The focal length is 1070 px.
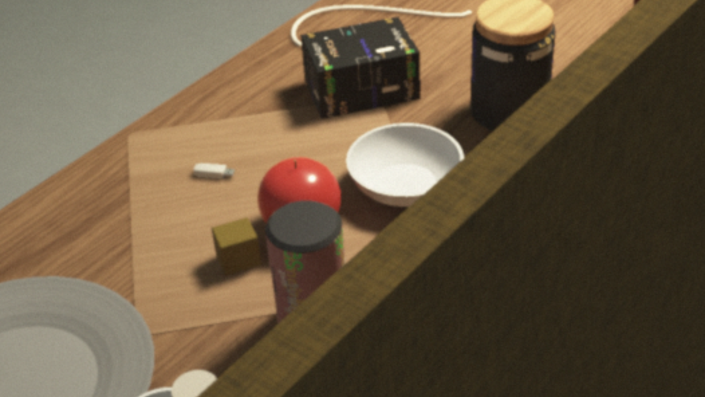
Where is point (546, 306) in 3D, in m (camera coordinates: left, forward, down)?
(-0.085, 0.471, 0.047)

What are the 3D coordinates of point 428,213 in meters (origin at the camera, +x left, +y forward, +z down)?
(-0.026, 0.373, 0.005)

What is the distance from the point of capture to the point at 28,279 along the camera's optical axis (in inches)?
40.48

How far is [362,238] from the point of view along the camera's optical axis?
107.7 centimetres

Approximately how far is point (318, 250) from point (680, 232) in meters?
0.361

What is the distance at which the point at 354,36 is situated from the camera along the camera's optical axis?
124.2 cm

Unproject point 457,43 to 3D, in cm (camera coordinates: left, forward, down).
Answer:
(-13.2, 134.4, -19.4)

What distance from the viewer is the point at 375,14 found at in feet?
4.620

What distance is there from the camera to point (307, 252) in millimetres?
894

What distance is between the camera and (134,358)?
95.0 cm

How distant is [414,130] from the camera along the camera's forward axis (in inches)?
45.52

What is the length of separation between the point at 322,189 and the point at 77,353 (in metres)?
0.274

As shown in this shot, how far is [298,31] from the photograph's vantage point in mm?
1384

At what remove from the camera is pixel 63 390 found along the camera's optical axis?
0.939m
